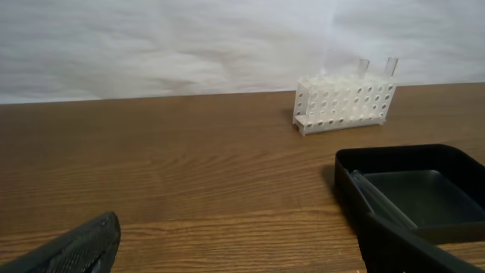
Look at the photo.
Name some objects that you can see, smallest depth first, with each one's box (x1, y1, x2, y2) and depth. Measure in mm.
black plastic tray: [335, 145, 485, 272], 319 mm
white test tube rack: [293, 58, 398, 136], 433 mm

